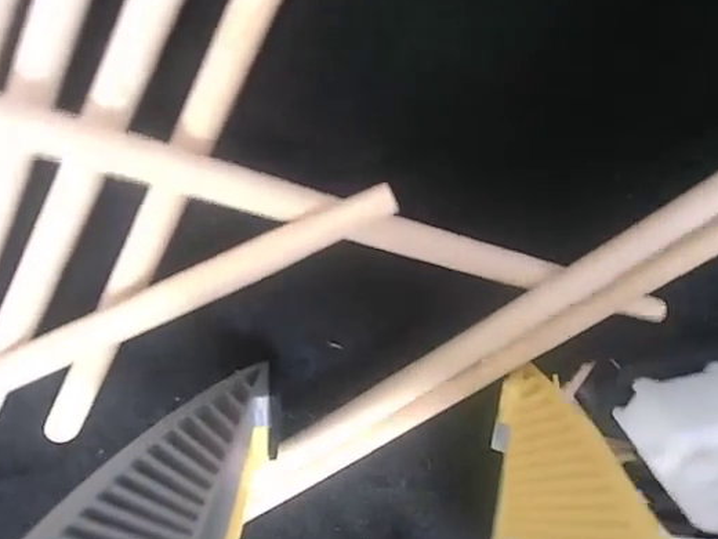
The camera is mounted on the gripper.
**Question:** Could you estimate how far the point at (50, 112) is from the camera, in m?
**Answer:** About 0.090 meters from the camera.

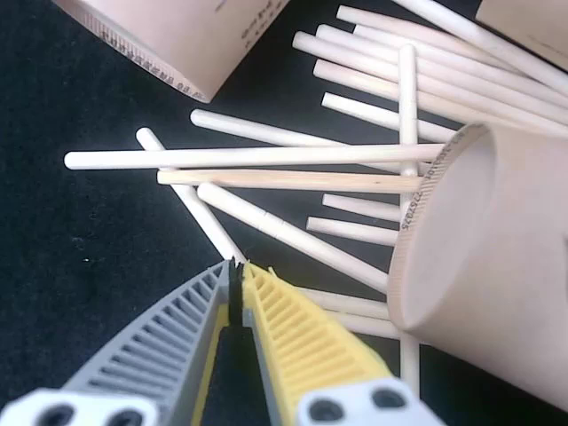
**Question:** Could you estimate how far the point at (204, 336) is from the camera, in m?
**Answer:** About 0.099 meters from the camera.

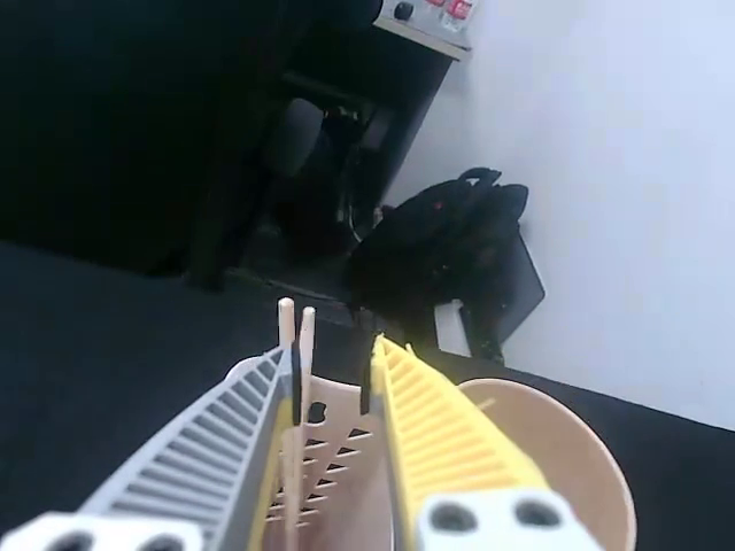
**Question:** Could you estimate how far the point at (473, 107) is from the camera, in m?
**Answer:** About 1.307 meters from the camera.

